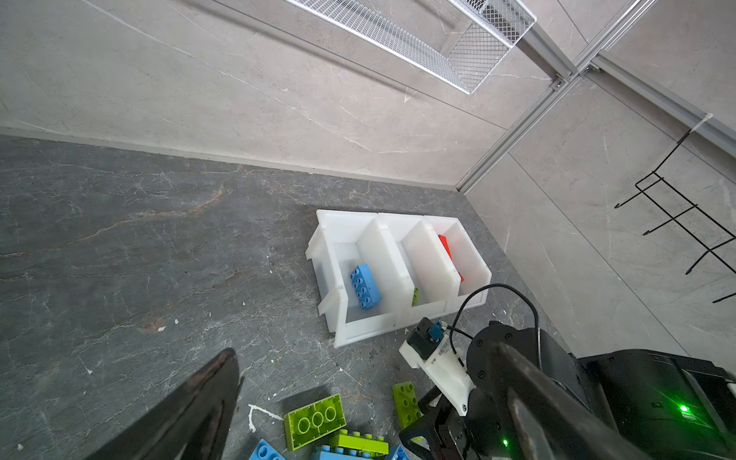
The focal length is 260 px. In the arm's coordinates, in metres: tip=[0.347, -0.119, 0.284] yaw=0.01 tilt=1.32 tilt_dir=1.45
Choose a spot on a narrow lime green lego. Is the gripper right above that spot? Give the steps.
Narrow lime green lego: pixel (310, 422)
Where the gripper would land: below the image
Gap right in the image ≈ 0.054 m
Gap up in the image ≈ 0.031 m
Image right, in the arm's axes = (cos(yaw), sin(yaw)) = (cos(0.01), sin(0.01)) = (1.000, 0.010)
Image up, in the arm's axes = (-sin(yaw), cos(yaw)) = (-0.010, 1.000)
Move = gap right · image right + gap up · image up = 0.054 · (1.000, 0.010) + 0.031 · (-0.010, 1.000) = (0.054, 0.032) m
New position = tip + move = (0.347, -0.119) + (0.054, 0.032) = (0.401, -0.087) m
Length of the move = √(0.054² + 0.032²) = 0.063 m
Lined up (within 0.02 m)? 0.063 ≥ 0.02, so no
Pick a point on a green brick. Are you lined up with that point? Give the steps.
Green brick: pixel (404, 396)
Where the gripper would land: below the image
Gap right in the image ≈ 0.192 m
Gap up in the image ≈ 0.072 m
Image right, in the arm's axes = (cos(yaw), sin(yaw)) = (cos(0.01), sin(0.01)) = (1.000, 0.010)
Image up, in the arm's axes = (-sin(yaw), cos(yaw)) = (-0.010, 1.000)
Move = gap right · image right + gap up · image up = 0.192 · (1.000, 0.010) + 0.072 · (-0.010, 1.000) = (0.191, 0.074) m
New position = tip + move = (0.347, -0.119) + (0.191, 0.074) = (0.538, -0.045) m
Length of the move = √(0.191² + 0.074²) = 0.205 m
Lined up (within 0.02 m)? 0.205 ≥ 0.02, so no
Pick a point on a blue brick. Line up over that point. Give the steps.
Blue brick: pixel (361, 276)
Where the gripper would land: below the image
Gap right in the image ≈ 0.108 m
Gap up in the image ≈ 0.219 m
Image right, in the arm's axes = (cos(yaw), sin(yaw)) = (cos(0.01), sin(0.01)) = (1.000, 0.010)
Image up, in the arm's axes = (-sin(yaw), cos(yaw)) = (-0.010, 1.000)
Move = gap right · image right + gap up · image up = 0.108 · (1.000, 0.010) + 0.219 · (-0.010, 1.000) = (0.106, 0.220) m
New position = tip + move = (0.347, -0.119) + (0.106, 0.220) = (0.453, 0.101) m
Length of the move = √(0.106² + 0.220²) = 0.244 m
Already lined up (within 0.02 m)? 0.244 ≥ 0.02, so no
